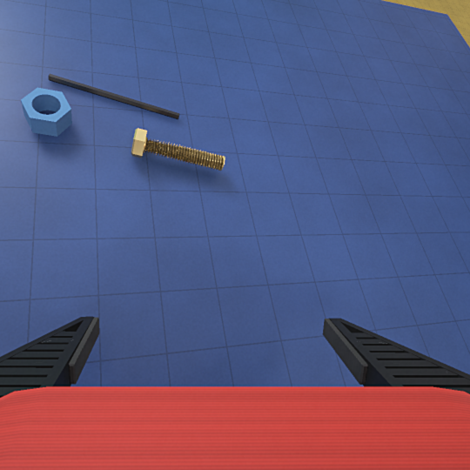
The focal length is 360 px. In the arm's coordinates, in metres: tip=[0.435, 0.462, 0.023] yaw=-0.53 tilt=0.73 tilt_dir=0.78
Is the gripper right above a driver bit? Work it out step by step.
Driver bit: pixel (113, 96)
Where the gripper would land if lowered straight down: (193, 339)
Gap right in the image ~ -0.044 m
Gap up in the image ~ 0.124 m
Image right, in the arm's axes = (cos(yaw), sin(yaw)) = (cos(-0.53), sin(-0.53)) = (0.863, -0.506)
Image up, in the arm's axes = (-sin(yaw), cos(yaw)) = (0.506, 0.863)
Move = gap right * image right + gap up * image up = -0.044 * (0.863, -0.506) + 0.124 * (0.506, 0.863) = (0.025, 0.129) m
Target = tip + move = (0.435, 0.462) + (0.025, 0.129) = (0.460, 0.591) m
Distance to move = sqrt(0.025**2 + 0.129**2) = 0.131 m
Lined up (within 0.02 m)? 0.131 >= 0.02, so no
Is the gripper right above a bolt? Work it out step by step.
Bolt: pixel (175, 151)
Where the gripper would land if lowered straight down: (193, 339)
Gap right in the image ~ -0.010 m
Gap up in the image ~ 0.089 m
Image right, in the arm's axes = (cos(yaw), sin(yaw)) = (cos(-0.53), sin(-0.53)) = (0.863, -0.506)
Image up, in the arm's axes = (-sin(yaw), cos(yaw)) = (0.506, 0.863)
Move = gap right * image right + gap up * image up = -0.010 * (0.863, -0.506) + 0.089 * (0.506, 0.863) = (0.036, 0.082) m
Target = tip + move = (0.435, 0.462) + (0.036, 0.082) = (0.471, 0.544) m
Distance to move = sqrt(0.036**2 + 0.082**2) = 0.090 m
Lined up (within 0.02 m)? 0.090 >= 0.02, so no
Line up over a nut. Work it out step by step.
Nut: pixel (47, 104)
Where the gripper would land if lowered straight down: (193, 339)
Gap right in the image ~ -0.074 m
Gap up in the image ~ 0.108 m
Image right, in the arm's axes = (cos(yaw), sin(yaw)) = (cos(-0.53), sin(-0.53)) = (0.863, -0.506)
Image up, in the arm's axes = (-sin(yaw), cos(yaw)) = (0.506, 0.863)
Move = gap right * image right + gap up * image up = -0.074 * (0.863, -0.506) + 0.108 * (0.506, 0.863) = (-0.009, 0.131) m
Target = tip + move = (0.435, 0.462) + (-0.009, 0.131) = (0.426, 0.593) m
Distance to move = sqrt((-0.009)**2 + 0.131**2) = 0.131 m
Lined up before moving (within 0.02 m)? 0.131 >= 0.02, so no
